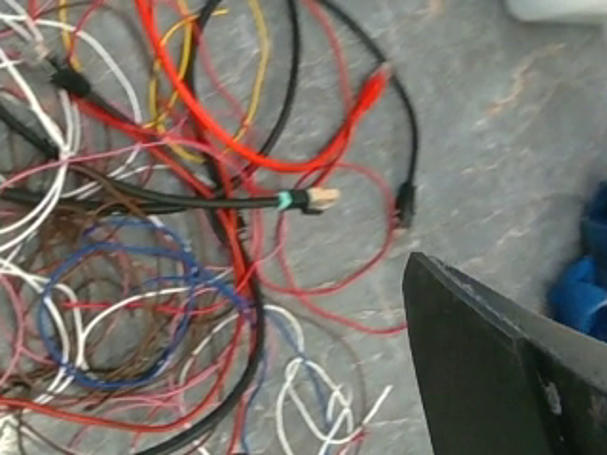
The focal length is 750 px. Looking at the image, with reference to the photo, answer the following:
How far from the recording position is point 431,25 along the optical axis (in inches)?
24.27

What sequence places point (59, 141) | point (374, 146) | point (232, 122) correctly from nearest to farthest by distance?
point (59, 141) → point (232, 122) → point (374, 146)

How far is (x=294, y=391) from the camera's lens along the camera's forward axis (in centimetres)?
45.8

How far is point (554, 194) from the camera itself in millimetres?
681

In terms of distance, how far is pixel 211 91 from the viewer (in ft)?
1.502

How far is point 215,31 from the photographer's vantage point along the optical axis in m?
0.470

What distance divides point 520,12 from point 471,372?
0.627m

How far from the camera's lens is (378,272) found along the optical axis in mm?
523

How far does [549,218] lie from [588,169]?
92 mm

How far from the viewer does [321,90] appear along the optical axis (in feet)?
1.713

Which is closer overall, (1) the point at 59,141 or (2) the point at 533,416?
(2) the point at 533,416

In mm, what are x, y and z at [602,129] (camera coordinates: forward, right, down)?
(757, 285, -96)

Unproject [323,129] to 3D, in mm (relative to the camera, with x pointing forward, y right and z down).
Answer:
(515, 13, -67)

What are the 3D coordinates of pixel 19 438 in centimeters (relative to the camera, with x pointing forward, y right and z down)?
(33.7, -13.2, 9.9)

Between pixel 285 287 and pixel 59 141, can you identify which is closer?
pixel 59 141

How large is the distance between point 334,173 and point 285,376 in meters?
0.143

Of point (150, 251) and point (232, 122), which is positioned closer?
point (150, 251)

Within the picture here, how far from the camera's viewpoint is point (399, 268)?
0.538 meters

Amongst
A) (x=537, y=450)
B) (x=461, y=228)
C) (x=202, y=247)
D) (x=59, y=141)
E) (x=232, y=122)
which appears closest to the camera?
(x=537, y=450)

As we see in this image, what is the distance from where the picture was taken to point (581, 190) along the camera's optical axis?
2.327ft

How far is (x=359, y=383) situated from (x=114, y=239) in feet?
0.642

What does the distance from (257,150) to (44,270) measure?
0.533 ft

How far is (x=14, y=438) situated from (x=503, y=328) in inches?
11.80
